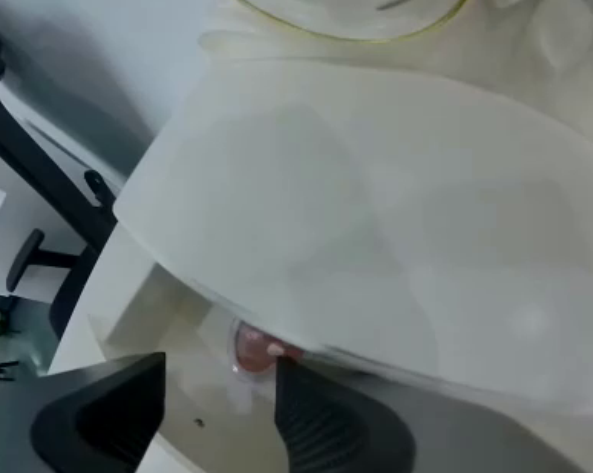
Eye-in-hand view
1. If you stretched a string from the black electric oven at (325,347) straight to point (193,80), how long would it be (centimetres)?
not in view
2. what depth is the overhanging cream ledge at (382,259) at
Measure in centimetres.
8.4 centimetres
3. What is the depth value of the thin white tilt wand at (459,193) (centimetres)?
can't see any thin white tilt wand
